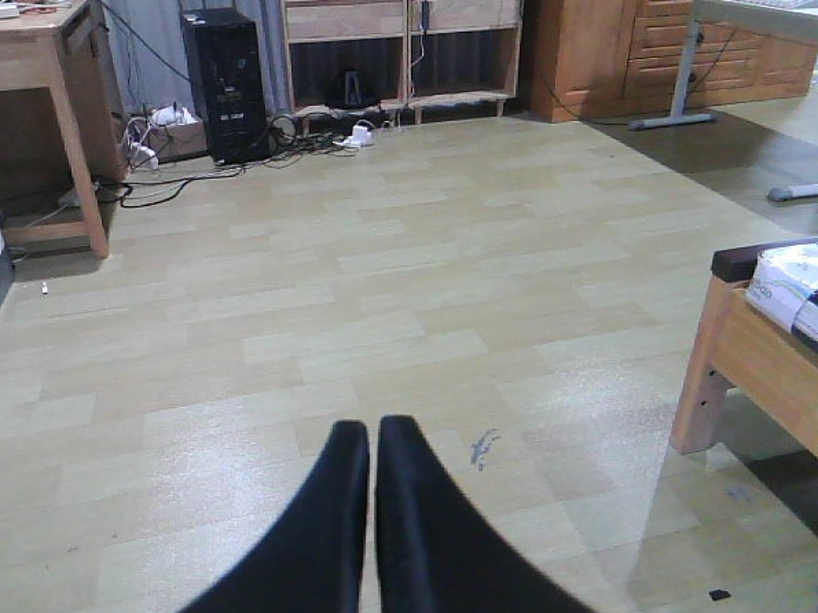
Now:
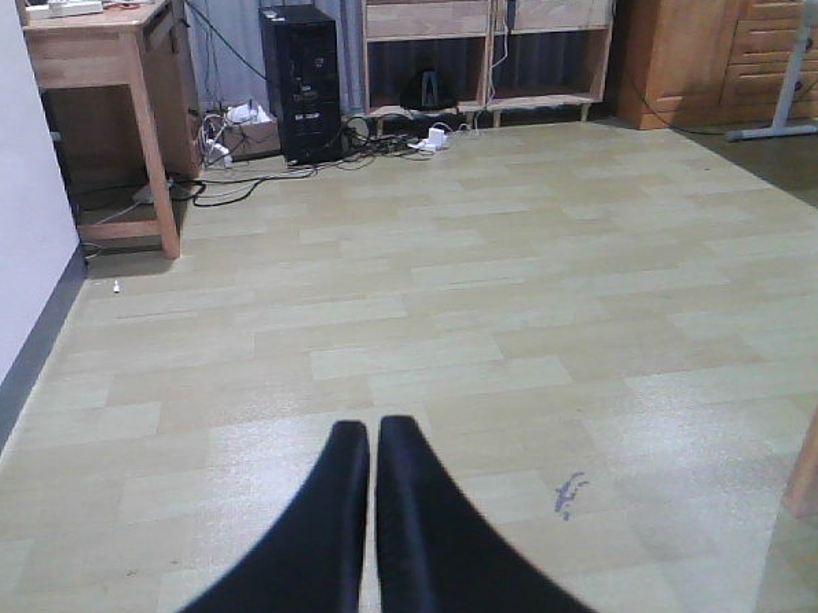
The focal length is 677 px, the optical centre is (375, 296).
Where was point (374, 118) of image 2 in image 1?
[300, 118]
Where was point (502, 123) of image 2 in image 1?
[423, 119]
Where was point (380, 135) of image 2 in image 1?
[306, 134]
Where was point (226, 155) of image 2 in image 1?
[152, 157]
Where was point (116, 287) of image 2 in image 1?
[44, 289]
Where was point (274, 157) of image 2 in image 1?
[201, 157]
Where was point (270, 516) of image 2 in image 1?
[206, 488]
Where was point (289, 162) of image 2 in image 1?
[216, 162]
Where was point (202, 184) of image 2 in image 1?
[129, 186]
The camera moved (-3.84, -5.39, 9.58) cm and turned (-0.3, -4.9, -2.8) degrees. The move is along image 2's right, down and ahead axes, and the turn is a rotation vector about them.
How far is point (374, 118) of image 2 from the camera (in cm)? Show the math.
Same point in image 1: (300, 118)
Lens distortion: small
Corrected for the turn = (300, 118) rotated by (0.3, 4.9, 2.8) degrees = (367, 113)
Parallax in x = 367 − 374 = -7 px, too small to triangulate
Depth ≈ 337.5 cm
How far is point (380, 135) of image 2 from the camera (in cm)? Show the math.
Same point in image 1: (306, 134)
Lens distortion: small
Corrected for the turn = (306, 134) rotated by (0.3, 4.9, 2.8) degrees = (372, 129)
Parallax in x = 372 − 380 = -8 px, too small to triangulate
Depth ≈ 331.8 cm
